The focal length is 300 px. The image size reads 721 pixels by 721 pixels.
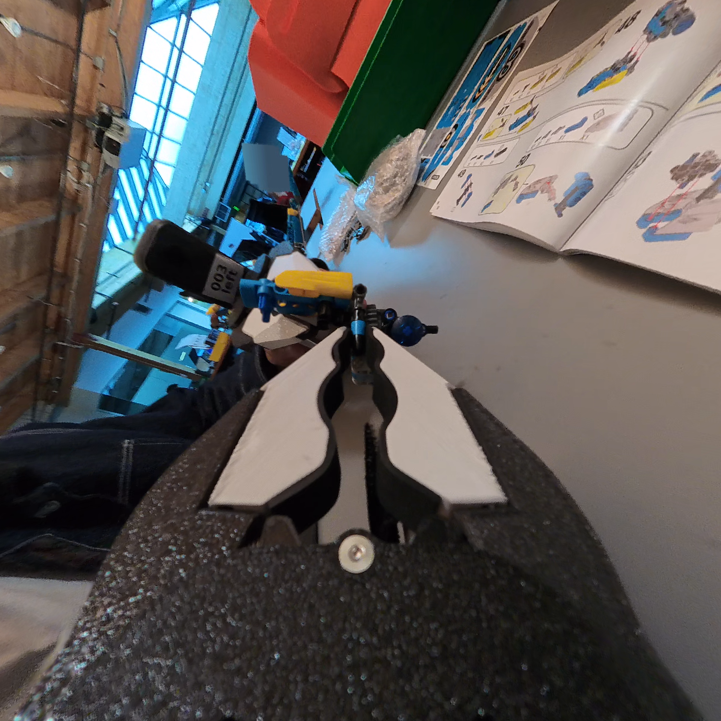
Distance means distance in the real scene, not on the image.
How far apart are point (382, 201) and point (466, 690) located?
40.2 cm

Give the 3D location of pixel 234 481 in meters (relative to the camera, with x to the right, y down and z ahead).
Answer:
(-0.028, 0.027, 0.068)

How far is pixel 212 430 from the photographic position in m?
0.080

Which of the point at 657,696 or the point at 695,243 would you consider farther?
the point at 695,243

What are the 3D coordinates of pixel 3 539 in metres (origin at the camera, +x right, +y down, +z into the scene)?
(-0.334, 0.168, 0.283)

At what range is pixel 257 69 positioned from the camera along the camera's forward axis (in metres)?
0.555

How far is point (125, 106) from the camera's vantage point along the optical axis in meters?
3.854

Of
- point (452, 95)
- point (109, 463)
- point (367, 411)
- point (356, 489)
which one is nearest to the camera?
point (356, 489)

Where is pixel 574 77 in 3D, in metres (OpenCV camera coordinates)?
(0.132, -0.175, 0.187)

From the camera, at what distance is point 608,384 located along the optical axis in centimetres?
12.3

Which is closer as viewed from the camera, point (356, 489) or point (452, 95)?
point (356, 489)

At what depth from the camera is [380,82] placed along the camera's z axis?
393 millimetres

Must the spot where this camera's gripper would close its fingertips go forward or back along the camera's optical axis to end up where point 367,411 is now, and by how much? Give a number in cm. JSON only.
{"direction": "forward", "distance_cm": 12.2}

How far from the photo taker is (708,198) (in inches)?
4.21

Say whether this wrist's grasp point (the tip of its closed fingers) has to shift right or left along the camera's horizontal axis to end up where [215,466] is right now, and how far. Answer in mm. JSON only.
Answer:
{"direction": "left", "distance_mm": 33}

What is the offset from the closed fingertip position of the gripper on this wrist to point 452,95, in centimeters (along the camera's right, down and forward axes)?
(12.1, -33.0, 24.1)

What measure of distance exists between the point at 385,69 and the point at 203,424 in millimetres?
540

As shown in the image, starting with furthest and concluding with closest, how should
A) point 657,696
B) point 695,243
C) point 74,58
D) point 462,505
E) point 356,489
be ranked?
1. point 74,58
2. point 356,489
3. point 695,243
4. point 462,505
5. point 657,696

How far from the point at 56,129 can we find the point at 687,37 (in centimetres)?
578.9

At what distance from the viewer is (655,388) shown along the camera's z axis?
110 mm

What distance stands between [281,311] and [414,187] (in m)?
0.319

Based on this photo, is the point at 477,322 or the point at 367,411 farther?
the point at 367,411

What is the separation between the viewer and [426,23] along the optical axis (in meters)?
0.369

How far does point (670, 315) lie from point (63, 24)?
5.620m

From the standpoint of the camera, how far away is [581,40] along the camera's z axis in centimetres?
21.6

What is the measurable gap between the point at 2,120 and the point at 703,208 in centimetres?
525.8

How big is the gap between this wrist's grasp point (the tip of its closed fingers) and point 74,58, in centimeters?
571.8
